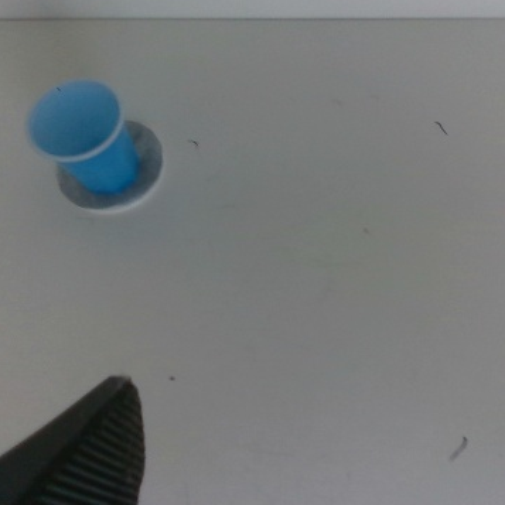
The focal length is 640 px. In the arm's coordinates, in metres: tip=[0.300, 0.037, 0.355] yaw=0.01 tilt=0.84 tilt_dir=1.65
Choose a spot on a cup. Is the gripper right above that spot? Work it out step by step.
Cup: pixel (84, 137)
Going straight down, the gripper lands: below the image
Offset right in the image ≈ -0.190 m
Offset up in the image ≈ 0.275 m
Image right, in the arm's axes = (cos(yaw), sin(yaw)) = (cos(0.01), sin(0.01)) = (1.000, 0.010)
Image up, in the arm's axes = (-sin(yaw), cos(yaw)) = (-0.010, 1.000)
Move = offset right · image right + offset up · image up = -0.190 · (1.000, 0.010) + 0.275 · (-0.010, 1.000) = (-0.193, 0.273) m
Goal = tip + move = (0.300, 0.037) + (-0.193, 0.273) = (0.107, 0.310) m
Length of the move = √((-0.193)² + 0.273²) = 0.334 m
Lined up (within 0.02 m)? 0.334 ≥ 0.02, so no
